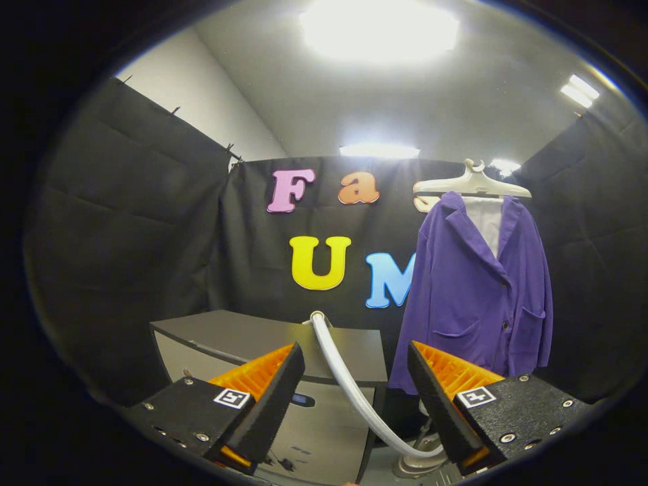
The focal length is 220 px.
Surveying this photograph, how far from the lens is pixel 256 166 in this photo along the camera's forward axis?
1.37 meters

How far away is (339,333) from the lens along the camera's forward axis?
0.55m

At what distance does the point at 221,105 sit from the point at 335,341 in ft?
7.21

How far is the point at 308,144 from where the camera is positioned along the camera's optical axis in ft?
10.16

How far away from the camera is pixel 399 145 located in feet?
9.55

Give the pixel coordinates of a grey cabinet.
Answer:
(322, 351)

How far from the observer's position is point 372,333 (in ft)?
1.81

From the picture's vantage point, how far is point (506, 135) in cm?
196.4

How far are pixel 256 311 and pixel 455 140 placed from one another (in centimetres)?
339.9

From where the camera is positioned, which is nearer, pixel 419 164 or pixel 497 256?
pixel 497 256

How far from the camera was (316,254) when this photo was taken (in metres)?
1.20

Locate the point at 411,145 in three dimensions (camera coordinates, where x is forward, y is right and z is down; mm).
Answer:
(2862, 1261, -1722)

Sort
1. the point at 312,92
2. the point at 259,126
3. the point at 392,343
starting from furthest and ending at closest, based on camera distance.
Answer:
1. the point at 259,126
2. the point at 312,92
3. the point at 392,343

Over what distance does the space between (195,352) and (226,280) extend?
0.84 metres

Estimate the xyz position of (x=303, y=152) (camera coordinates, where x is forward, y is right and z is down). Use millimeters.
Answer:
(3309, -375, -1681)

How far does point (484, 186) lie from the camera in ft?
1.74

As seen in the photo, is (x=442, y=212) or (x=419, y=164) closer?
(x=442, y=212)

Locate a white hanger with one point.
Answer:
(472, 183)

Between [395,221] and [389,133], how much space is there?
7.467 ft
